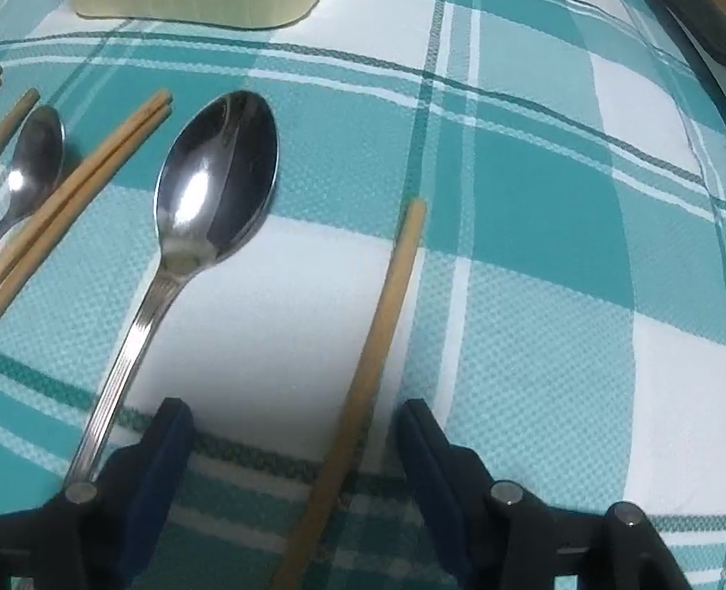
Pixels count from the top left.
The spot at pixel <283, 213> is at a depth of 5.7 in.
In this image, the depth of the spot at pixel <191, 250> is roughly 5.0 in.
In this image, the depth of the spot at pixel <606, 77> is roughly 8.4 in.
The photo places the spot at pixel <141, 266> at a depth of 5.1 in.
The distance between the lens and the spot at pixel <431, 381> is 5.1 in.
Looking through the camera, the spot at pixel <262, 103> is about 5.3 in away.
